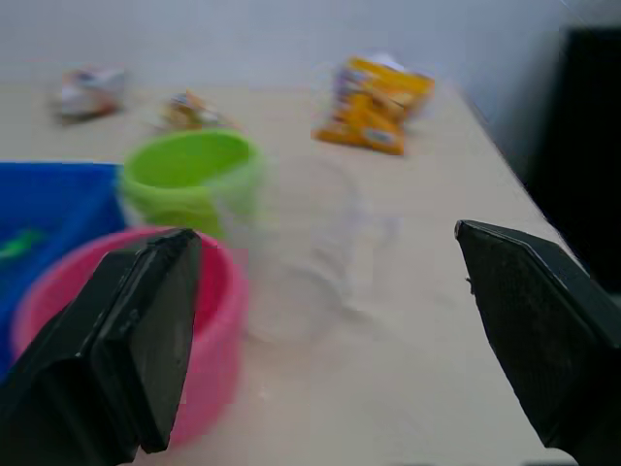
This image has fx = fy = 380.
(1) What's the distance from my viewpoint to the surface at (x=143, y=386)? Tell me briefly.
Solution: About 2.4 inches.
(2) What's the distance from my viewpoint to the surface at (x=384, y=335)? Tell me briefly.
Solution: About 11.1 inches.
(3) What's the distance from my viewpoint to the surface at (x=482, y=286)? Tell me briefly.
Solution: About 3.5 inches.
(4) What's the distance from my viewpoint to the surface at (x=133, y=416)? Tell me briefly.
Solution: About 2.5 inches.
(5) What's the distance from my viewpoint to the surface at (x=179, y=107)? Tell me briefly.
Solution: About 20.9 inches.
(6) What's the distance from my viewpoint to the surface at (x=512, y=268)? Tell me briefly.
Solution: About 3.0 inches.
